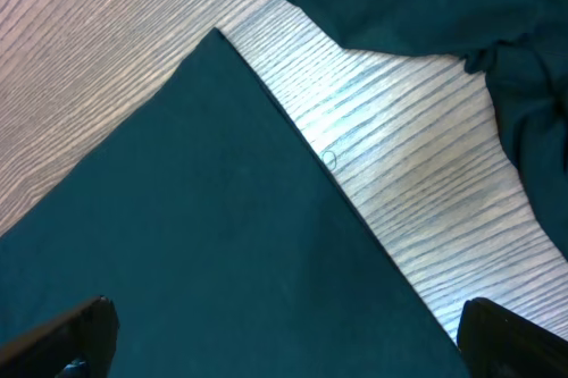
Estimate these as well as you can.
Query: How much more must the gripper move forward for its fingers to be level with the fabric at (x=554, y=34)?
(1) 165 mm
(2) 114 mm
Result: 1
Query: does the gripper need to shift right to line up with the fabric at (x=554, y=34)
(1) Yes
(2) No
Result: 1
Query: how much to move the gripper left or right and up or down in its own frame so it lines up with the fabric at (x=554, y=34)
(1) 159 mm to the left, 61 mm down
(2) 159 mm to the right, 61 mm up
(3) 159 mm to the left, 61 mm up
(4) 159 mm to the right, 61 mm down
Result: 2
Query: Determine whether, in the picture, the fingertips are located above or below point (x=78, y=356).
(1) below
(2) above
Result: 2
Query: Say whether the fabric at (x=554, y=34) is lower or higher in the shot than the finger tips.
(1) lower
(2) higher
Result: 2
